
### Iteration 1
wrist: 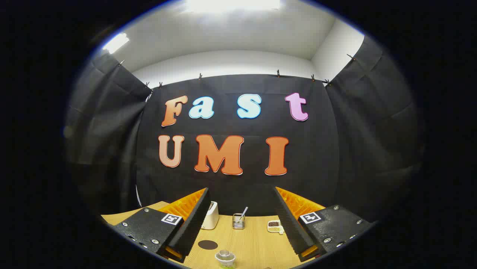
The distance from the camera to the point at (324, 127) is 0.72 m.
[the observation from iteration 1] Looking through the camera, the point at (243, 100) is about 0.82 m away.

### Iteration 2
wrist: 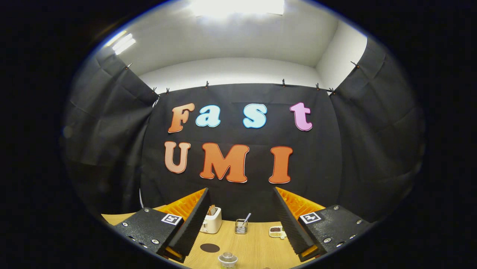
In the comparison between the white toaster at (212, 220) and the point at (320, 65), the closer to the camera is the white toaster at (212, 220).
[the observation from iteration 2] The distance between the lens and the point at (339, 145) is 0.68 m.
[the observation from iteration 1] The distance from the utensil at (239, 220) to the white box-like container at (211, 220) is 0.16 m.
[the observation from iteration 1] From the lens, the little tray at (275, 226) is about 0.46 m away.
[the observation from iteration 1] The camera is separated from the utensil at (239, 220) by 0.52 m.
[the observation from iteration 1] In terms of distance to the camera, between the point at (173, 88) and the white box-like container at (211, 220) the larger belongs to the point at (173, 88).
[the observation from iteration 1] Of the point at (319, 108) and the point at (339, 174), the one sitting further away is the point at (319, 108).
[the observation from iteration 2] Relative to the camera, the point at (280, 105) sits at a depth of 0.85 m.
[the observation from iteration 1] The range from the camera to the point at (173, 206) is 0.09 m.
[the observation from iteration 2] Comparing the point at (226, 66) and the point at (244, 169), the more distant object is the point at (226, 66).
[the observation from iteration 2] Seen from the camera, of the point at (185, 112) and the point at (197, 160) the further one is the point at (185, 112).
